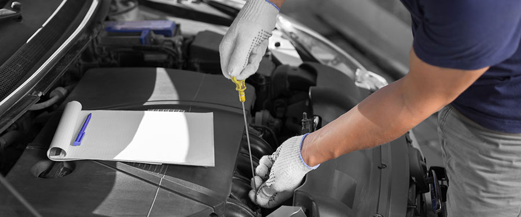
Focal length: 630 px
The nearer to the camera, of the blue plastic part at <143, 27> and the glove cuff at <301, 155>, is the glove cuff.
The breadth of the engine hose at <52, 99> is about 0.03 metres.
Measured along its longest side, the blue plastic part at <143, 27> is about 0.23 metres.
The depth of the white knitted glove at <279, 174> is 1.44 metres.
